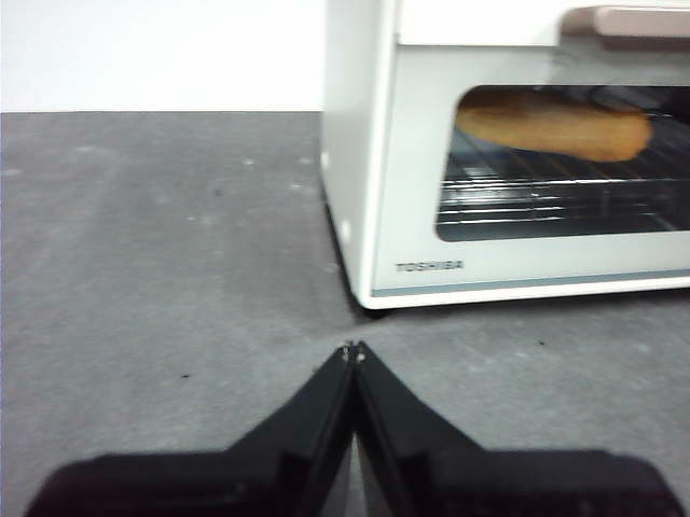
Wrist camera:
The spot at x=390, y=182 lies at roughly 25.3 centimetres from the camera.
From the viewpoint of this photo, the spot at x=375, y=123 is 23.5 centimetres away.
The distance between the lens and the spot at x=169, y=305 is 33.2 centimetres.
Between the spot at x=259, y=271 and the spot at x=106, y=191, the object deeper in the scene is the spot at x=106, y=191.
The spot at x=660, y=301 has a depth from the camera of 35.8 centimetres.
